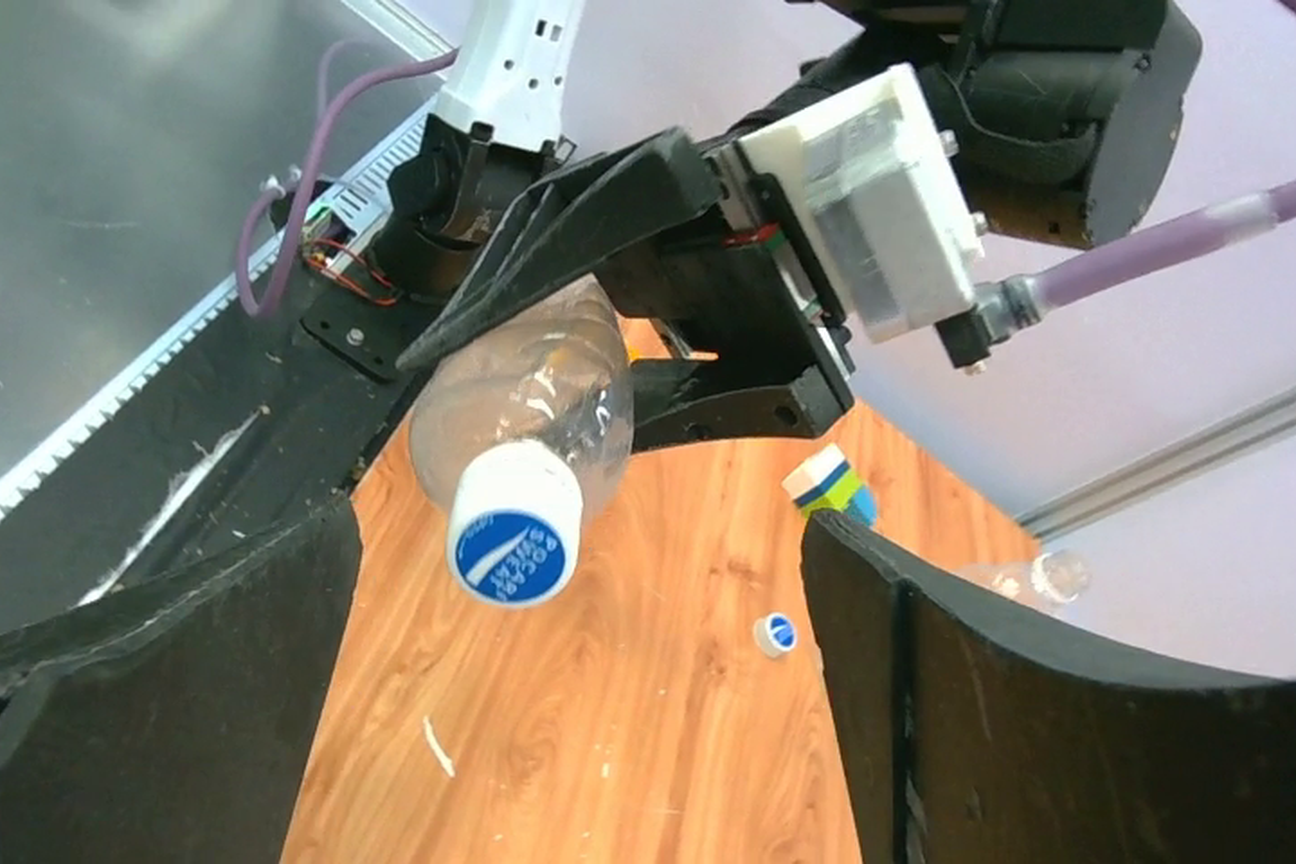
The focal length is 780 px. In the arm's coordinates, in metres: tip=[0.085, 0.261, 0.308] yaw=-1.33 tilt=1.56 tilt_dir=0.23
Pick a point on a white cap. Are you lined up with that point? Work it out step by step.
White cap: at (513, 521)
Spot straight below the gripper: (499, 585)
Offset right in the image ≈ -0.003 m
Offset up in the image ≈ 0.009 m
Image right, in the arm's axes = (cos(yaw), sin(yaw)) = (cos(-1.33), sin(-1.33)) = (0.238, -0.971)
Image up, in the arm's axes = (-sin(yaw), cos(yaw)) = (0.971, 0.238)
Move = offset right × image right + offset up × image up = -0.003 × (0.238, -0.971) + 0.009 × (0.971, 0.238) = (0.008, 0.005) m
New position = tip + move = (0.085, 0.261) + (0.008, 0.005) = (0.093, 0.266) m
Distance to move = √(0.008² + 0.005²) = 0.009 m
Lined up (within 0.02 m)? 0.009 < 0.02, so yes
